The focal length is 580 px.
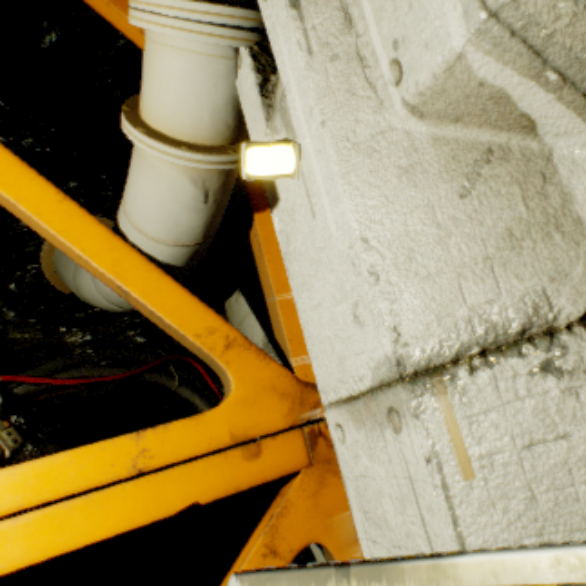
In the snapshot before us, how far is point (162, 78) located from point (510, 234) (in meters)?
1.66

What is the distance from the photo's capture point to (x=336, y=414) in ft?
6.89

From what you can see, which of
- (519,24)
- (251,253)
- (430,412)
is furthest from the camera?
(251,253)

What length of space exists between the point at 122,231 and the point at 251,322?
1.41 metres

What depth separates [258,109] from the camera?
7.57 ft

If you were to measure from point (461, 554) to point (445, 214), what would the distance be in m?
0.86

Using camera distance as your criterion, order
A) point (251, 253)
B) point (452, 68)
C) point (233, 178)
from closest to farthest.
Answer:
point (452, 68)
point (233, 178)
point (251, 253)

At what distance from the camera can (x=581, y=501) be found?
1.38m

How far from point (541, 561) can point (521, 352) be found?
499 millimetres

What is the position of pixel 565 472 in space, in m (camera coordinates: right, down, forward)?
(0.68, 0.44, 1.40)

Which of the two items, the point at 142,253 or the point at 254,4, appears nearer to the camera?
the point at 254,4

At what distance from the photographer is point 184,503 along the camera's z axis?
2.79m

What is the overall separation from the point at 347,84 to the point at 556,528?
138 cm

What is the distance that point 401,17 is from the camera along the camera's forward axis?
5.09ft

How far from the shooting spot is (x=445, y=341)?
1.58m

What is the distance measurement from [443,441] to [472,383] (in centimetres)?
18

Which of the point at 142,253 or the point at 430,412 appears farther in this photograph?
the point at 142,253

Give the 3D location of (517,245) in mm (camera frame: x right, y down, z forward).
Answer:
(604, -129, 1478)

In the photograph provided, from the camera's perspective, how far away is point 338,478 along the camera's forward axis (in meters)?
3.03

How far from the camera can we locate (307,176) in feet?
6.53

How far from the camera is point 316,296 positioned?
209 cm

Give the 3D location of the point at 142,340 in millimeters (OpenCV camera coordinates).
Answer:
(-1105, 331, 4648)
